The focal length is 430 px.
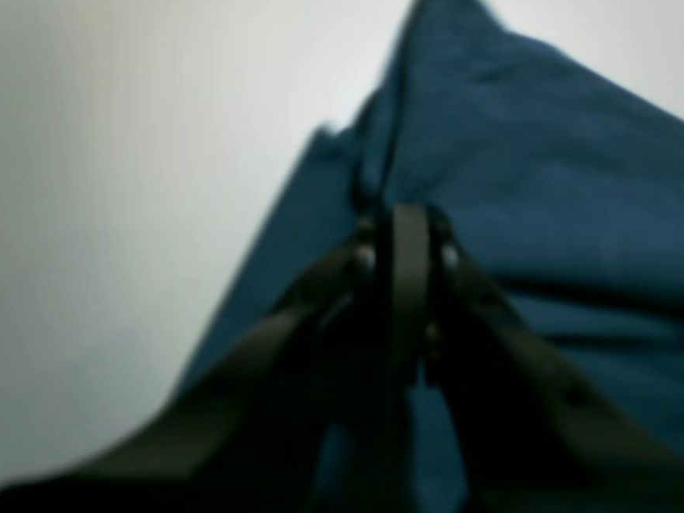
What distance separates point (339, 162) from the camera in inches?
5.49

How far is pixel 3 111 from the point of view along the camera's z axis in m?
0.15

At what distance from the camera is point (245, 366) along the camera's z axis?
6.9cm

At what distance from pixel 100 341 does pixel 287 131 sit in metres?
0.09

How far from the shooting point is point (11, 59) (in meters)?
0.15

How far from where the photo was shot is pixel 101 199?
14.0cm

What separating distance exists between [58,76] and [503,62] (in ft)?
0.48

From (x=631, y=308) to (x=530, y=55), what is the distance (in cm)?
9.6

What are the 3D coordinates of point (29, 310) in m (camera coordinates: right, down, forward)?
(-0.092, 0.016, 0.137)

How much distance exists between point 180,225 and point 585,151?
13.7cm

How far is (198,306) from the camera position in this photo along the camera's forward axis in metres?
0.14

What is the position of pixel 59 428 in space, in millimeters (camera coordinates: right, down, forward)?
(-80, 49, 131)

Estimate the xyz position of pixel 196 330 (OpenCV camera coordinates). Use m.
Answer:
(-0.043, 0.022, 0.134)

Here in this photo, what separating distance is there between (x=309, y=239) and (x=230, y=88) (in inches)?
2.22

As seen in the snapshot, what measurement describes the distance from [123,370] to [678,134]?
0.658ft

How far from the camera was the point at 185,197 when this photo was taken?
140mm

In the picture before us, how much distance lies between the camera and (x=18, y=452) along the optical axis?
0.429 feet

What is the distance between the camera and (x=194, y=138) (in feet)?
0.47
